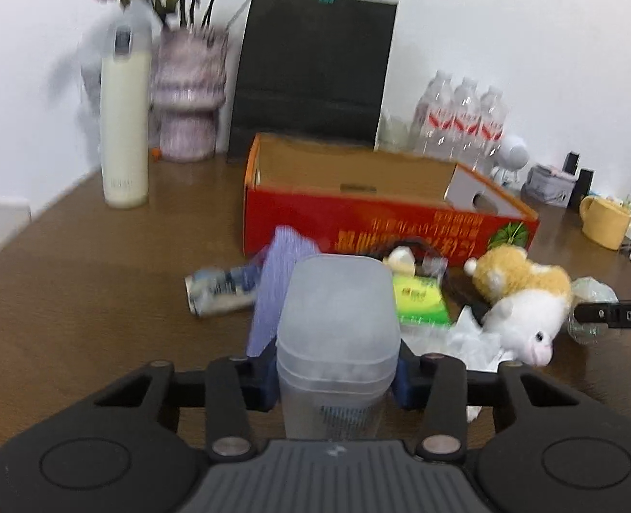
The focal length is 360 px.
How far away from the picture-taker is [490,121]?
65.0 cm

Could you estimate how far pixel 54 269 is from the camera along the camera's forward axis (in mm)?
276

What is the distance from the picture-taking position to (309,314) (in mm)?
112

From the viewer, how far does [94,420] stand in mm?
60

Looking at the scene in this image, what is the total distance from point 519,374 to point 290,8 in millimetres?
613

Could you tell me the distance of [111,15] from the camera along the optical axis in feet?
1.717

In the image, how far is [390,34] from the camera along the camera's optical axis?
1.663 feet

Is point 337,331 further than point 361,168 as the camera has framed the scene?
No

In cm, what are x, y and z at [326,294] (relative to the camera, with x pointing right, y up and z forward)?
(0.4, -1.2, 11.9)

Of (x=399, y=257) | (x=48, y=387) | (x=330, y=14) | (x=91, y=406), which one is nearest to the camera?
(x=91, y=406)

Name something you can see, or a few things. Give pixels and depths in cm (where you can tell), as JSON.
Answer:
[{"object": "crushed wrapper", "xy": [219, 291], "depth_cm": 26.5}, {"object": "frosted plastic container", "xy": [336, 329], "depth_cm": 10.7}, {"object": "green tissue pack", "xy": [418, 300], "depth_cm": 27.6}, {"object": "thermos", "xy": [126, 122], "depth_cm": 36.1}, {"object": "purple cloth", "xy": [277, 295]}]

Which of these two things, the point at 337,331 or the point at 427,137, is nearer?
the point at 337,331

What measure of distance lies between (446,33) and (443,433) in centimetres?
76.4

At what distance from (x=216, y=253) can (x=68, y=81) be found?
2.081 ft

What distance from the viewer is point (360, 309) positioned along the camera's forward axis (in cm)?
11.2

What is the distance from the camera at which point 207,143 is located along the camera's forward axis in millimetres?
610

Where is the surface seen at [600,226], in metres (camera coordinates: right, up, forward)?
(0.543, 0.056, 0.527)

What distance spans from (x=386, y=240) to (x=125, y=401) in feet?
0.964
